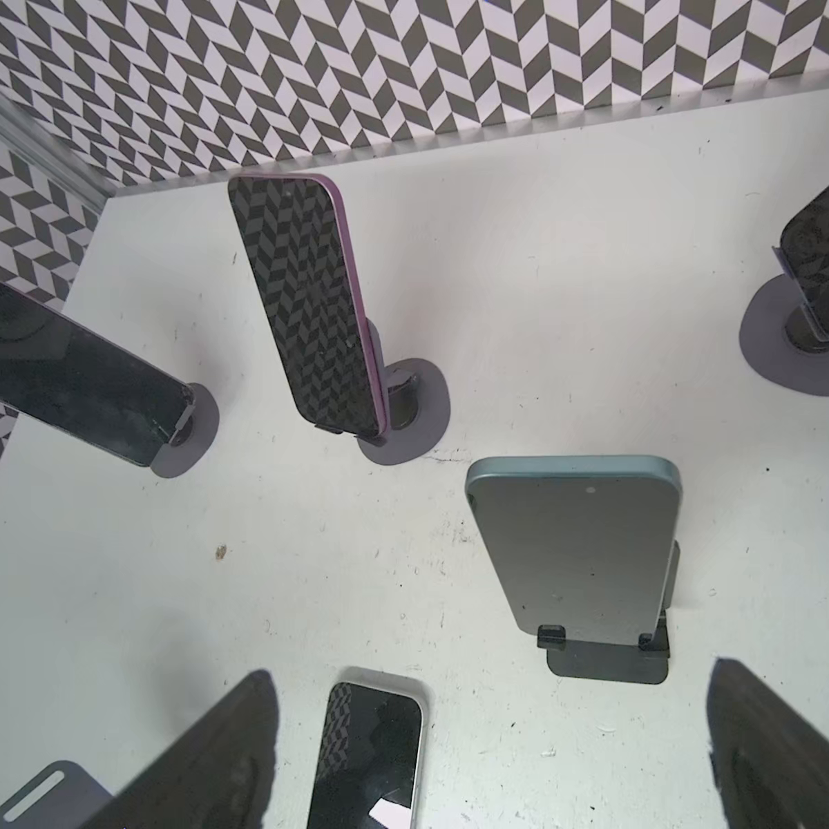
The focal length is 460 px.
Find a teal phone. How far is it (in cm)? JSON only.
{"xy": [575, 546], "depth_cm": 17.9}
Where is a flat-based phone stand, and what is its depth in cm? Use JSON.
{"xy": [605, 664], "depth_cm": 27.2}
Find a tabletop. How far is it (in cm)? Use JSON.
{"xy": [268, 574], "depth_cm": 36.1}
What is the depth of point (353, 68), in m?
0.409
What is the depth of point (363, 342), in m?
0.269
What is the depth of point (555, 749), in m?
0.274
